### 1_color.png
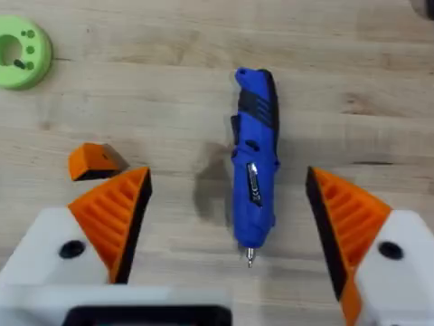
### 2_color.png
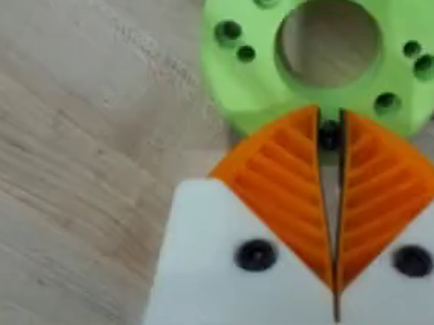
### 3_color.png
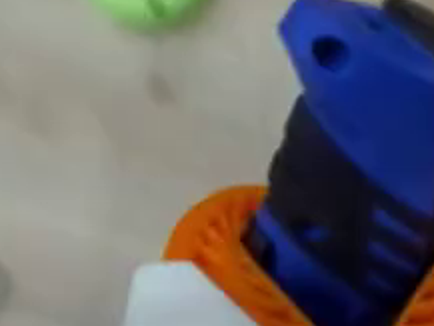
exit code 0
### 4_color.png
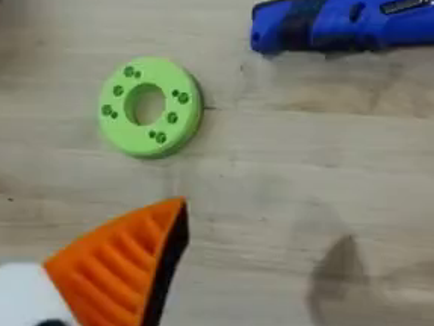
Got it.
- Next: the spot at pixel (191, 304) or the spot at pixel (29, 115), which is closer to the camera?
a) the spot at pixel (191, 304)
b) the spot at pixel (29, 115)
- a
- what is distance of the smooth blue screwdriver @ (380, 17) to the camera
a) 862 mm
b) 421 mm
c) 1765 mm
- b
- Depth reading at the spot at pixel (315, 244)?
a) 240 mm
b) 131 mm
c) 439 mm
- c
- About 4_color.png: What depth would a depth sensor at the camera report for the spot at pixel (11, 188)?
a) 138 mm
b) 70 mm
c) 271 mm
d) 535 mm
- d
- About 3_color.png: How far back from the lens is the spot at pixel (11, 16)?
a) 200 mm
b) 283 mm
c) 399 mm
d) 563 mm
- d
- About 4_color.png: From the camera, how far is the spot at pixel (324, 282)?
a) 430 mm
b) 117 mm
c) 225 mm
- a
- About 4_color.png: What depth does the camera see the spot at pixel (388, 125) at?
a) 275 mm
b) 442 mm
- b
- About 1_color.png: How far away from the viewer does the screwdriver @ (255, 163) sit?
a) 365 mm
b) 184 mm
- a
